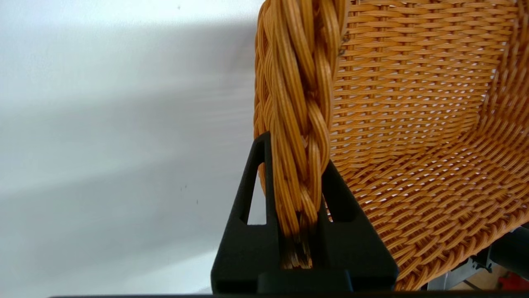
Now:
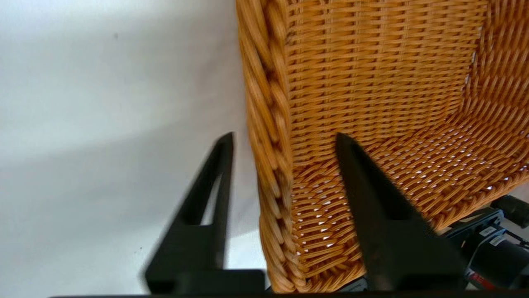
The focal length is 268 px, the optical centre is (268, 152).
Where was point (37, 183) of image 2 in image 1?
[116, 116]
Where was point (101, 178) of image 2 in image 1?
[159, 117]
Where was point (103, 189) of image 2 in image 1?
[160, 127]
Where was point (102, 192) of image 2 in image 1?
[159, 130]
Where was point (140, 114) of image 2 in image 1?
[190, 68]
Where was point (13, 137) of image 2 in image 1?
[105, 78]
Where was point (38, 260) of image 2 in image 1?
[109, 185]
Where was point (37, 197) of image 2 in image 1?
[114, 129]
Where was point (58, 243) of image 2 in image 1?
[124, 171]
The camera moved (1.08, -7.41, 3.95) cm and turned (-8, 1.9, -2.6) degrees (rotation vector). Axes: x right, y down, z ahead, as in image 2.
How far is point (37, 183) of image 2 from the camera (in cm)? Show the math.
Same point in image 1: (116, 116)
Lens distortion: small
Corrected for the turn = (116, 116) rotated by (8, -1.9, 2.6) degrees = (102, 68)
Disparity in y = 68 - 183 = -115 px
Pixels from centre = 68 - 152 = -84 px
Depth = (focal length * move down - pixels from centre * move ahead) / disparity = (268 * (-7.41) - (-84) * 3.95) / (-115) = (-1985.88 - (-331.8)) / (-115) = -1654.08 / (-115) = 14.4 cm
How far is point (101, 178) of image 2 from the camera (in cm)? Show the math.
Same point in image 1: (159, 117)
Lens distortion: small
Corrected for the turn = (159, 117) rotated by (8, -1.9, 2.6) degrees = (148, 72)
Disparity in y = 72 - 178 = -106 px
Pixels from centre = 72 - 152 = -80 px
Depth = (focal length * move down - pixels from centre * move ahead) / disparity = (268 * (-7.41) - (-80) * 3.95) / (-106) = (-1985.88 - (-316)) / (-106) = -1669.88 / (-106) = 15.8 cm
